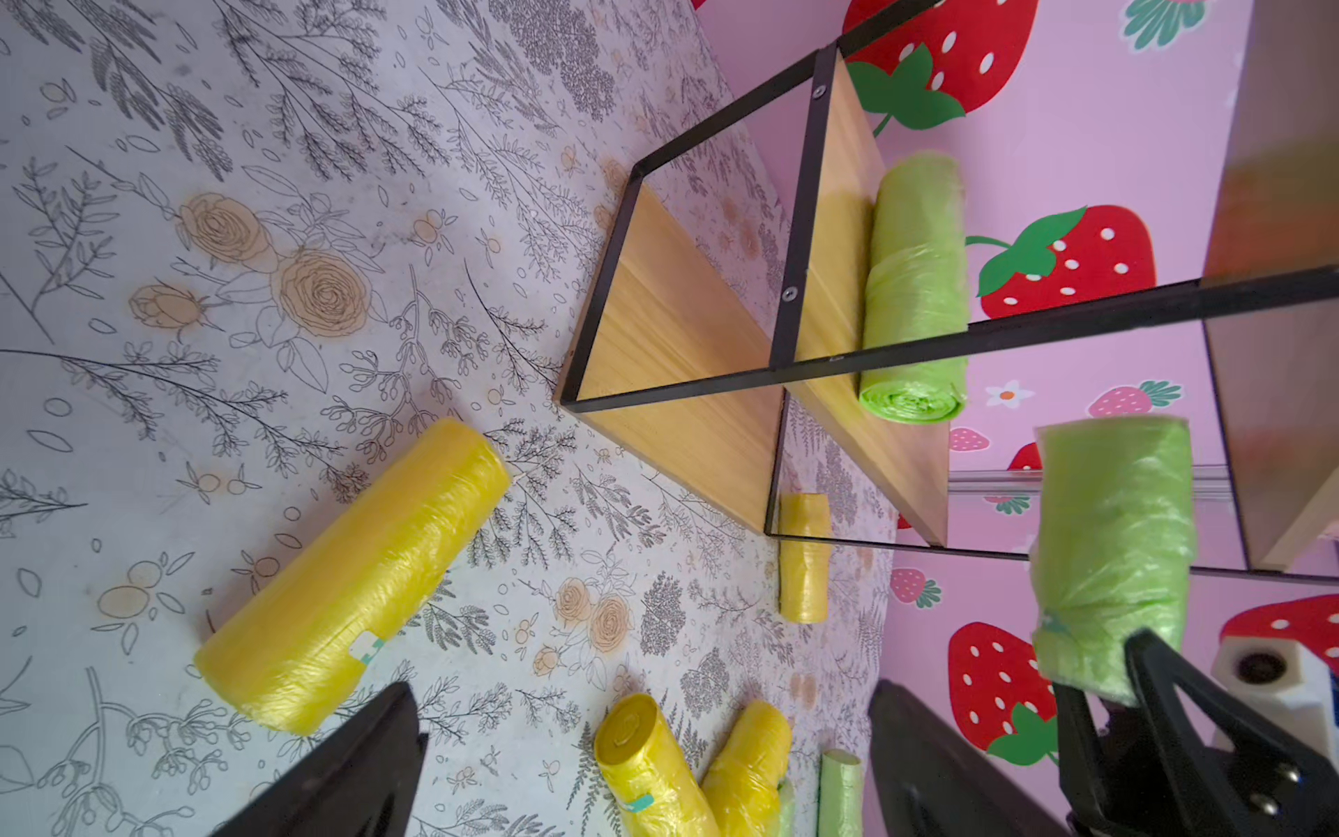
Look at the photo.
If the camera image were flipped horizontally, on which side of the yellow plastic roll near (286, 660) would the green roll near (1113, 553) appear, right or left? Left
Suppose the camera faces due south. Is the green roll near (1113, 553) on the east or west side of the yellow plastic roll near (286, 660)? West
